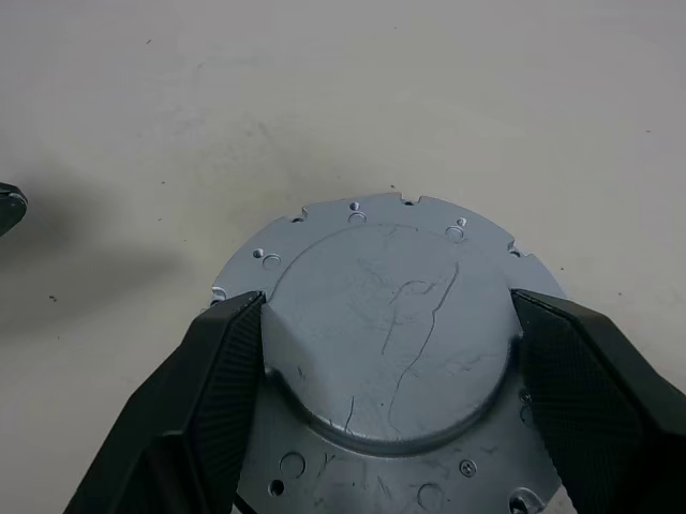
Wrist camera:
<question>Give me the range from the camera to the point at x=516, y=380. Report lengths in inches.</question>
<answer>3.6</answer>
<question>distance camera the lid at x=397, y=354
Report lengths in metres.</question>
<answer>0.090</answer>
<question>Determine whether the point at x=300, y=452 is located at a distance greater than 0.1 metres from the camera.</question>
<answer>No.</answer>
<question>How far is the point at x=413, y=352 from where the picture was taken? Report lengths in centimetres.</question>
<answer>9.0</answer>
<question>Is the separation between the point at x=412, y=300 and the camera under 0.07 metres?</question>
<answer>No.</answer>
